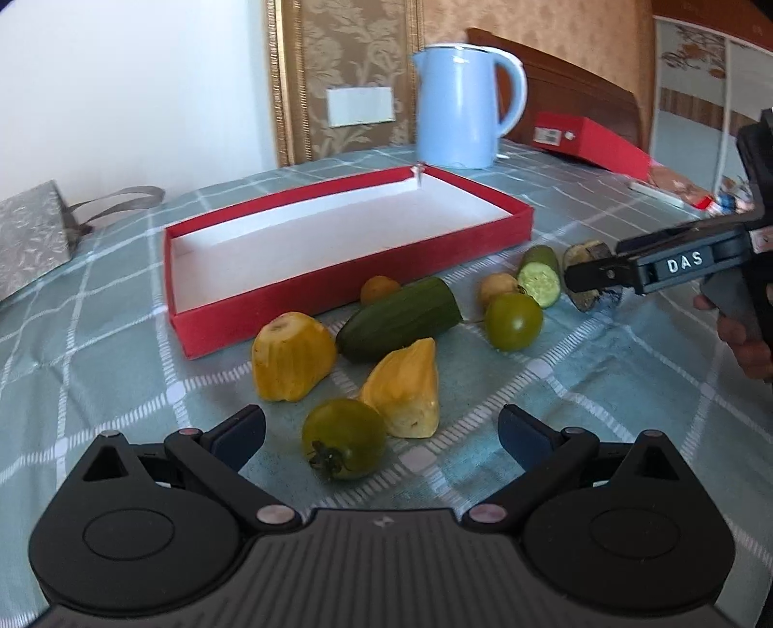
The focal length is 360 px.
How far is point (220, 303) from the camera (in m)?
0.191
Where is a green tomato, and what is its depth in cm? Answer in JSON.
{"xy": [513, 317], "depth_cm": 19.3}
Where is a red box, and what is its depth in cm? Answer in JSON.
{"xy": [302, 249], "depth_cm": 31.5}
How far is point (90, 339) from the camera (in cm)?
22.0
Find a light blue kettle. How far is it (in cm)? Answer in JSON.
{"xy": [460, 129], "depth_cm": 54.7}
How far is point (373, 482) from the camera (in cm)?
14.1
